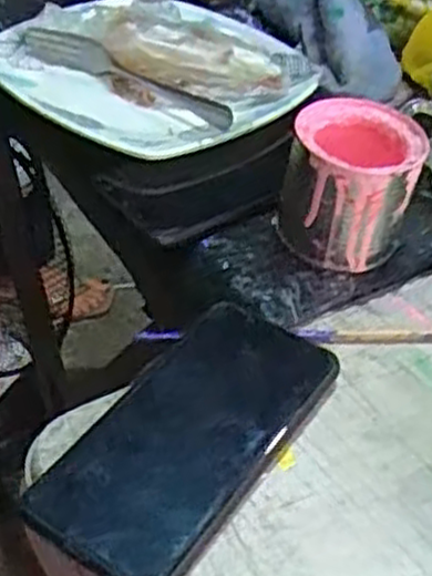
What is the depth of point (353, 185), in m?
0.449
